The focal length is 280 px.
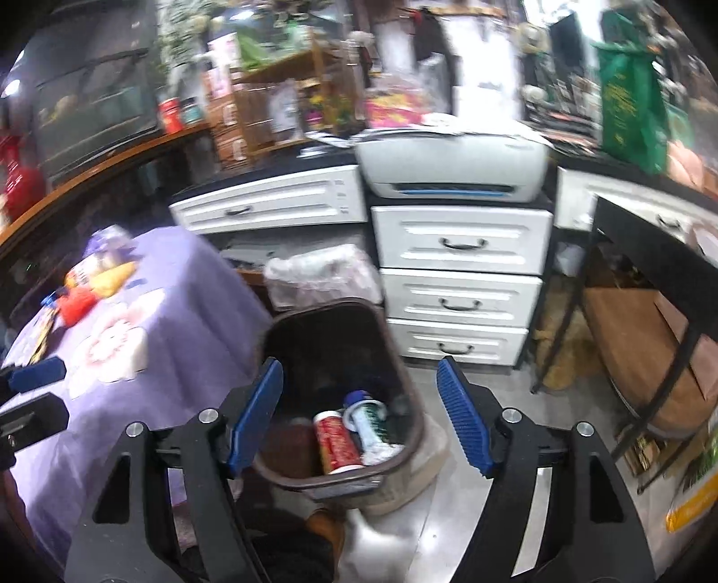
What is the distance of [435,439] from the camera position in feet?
1.703

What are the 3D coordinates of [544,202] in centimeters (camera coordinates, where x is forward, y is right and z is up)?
(50.9, 42.6, 20.3)

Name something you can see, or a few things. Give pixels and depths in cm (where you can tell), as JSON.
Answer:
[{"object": "yellow packet", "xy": [112, 276]}, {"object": "dark brown trash bin", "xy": [323, 483], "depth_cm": 22.3}, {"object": "red packet", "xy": [79, 303]}, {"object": "purple flowered cloth", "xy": [180, 314], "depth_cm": 25.4}, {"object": "red can", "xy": [337, 442], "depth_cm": 48.0}, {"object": "blue cap", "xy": [359, 398], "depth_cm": 57.0}]

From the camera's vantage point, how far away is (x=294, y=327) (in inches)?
18.47

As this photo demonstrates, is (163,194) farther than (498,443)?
Yes

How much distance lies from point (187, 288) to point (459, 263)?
1.938 ft

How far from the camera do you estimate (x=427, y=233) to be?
638mm

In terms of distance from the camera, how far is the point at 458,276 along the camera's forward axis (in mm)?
672

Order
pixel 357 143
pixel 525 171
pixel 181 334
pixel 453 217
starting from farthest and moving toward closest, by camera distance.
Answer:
pixel 453 217 → pixel 357 143 → pixel 525 171 → pixel 181 334

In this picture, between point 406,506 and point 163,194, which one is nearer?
point 406,506

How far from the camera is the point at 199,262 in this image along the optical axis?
34.5 cm

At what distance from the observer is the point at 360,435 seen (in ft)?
1.670

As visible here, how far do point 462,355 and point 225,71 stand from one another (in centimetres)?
136.8

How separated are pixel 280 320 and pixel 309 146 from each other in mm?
577

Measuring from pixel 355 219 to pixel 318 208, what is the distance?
0.334ft

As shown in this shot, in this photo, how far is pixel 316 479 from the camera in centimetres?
23.0

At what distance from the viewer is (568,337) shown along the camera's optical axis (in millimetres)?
632

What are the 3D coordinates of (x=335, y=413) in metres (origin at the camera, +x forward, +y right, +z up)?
(0.556, -0.051, -0.268)
